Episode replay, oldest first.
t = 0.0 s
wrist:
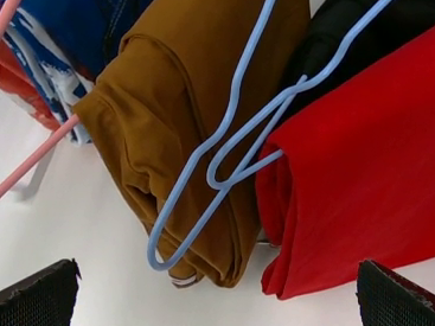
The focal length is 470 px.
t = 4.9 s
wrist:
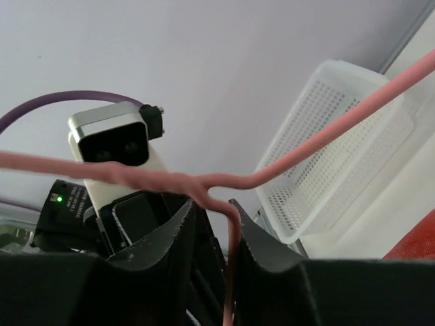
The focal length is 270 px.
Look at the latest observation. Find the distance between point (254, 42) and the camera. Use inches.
21.8 in
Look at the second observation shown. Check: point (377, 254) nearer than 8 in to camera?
no
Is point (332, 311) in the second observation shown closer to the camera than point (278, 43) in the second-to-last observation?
yes
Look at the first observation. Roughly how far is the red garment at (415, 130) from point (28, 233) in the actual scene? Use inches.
17.5 in
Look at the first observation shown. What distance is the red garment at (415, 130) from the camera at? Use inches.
10.4 in
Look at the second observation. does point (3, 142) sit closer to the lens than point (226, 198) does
yes
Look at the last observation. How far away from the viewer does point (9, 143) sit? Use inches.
23.2 in
